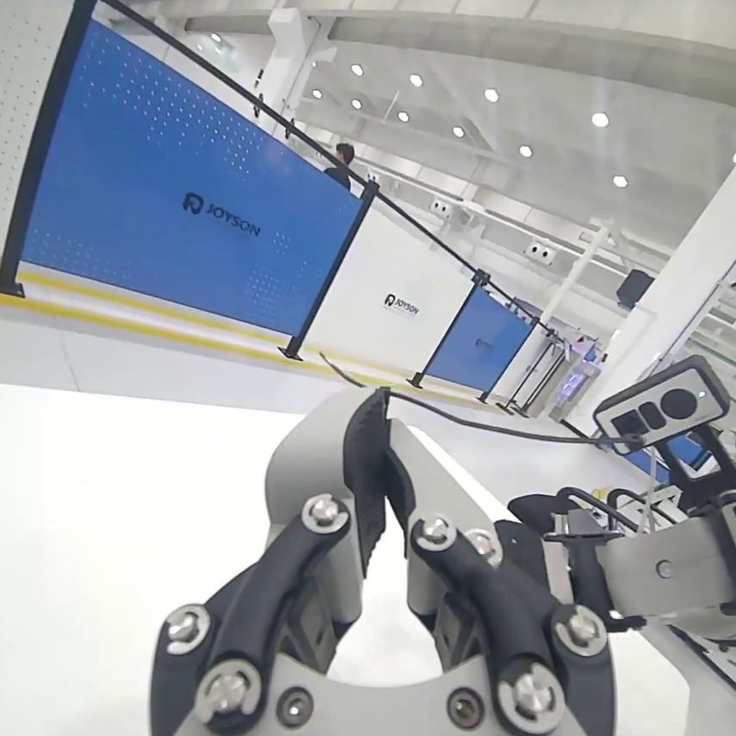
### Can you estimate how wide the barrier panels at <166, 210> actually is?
0.95 meters

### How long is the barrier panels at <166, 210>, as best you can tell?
1.45 meters

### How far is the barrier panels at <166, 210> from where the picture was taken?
1.86 meters

